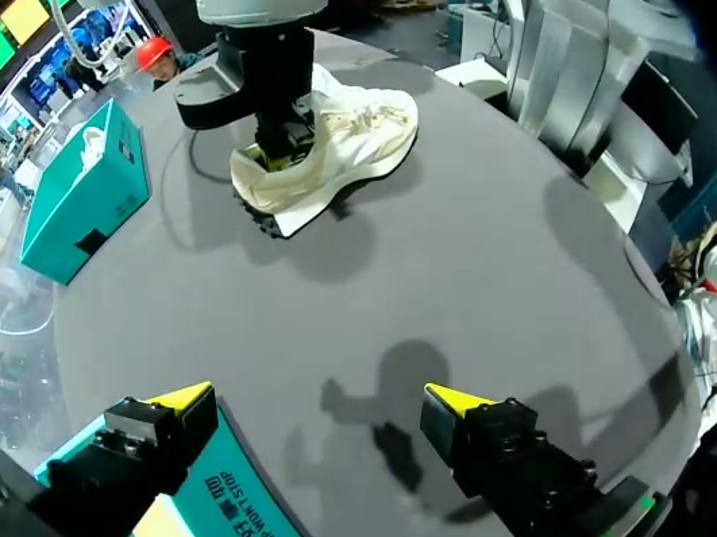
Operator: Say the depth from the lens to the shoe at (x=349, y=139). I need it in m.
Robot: It's roughly 0.306 metres from the lens.
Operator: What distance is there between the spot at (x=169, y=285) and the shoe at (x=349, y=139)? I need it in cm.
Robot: About 31.0 centimetres.
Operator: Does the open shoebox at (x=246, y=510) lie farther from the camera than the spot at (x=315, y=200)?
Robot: No.
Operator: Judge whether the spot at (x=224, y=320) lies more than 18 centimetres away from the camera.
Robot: Yes.
